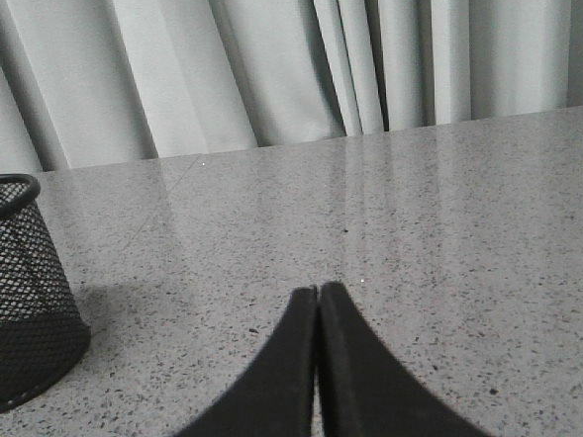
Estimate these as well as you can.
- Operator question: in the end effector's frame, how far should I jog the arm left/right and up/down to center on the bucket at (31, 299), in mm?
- Shift 143 mm left and 66 mm down.
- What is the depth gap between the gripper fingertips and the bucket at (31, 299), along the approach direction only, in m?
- I'd say 0.11 m.
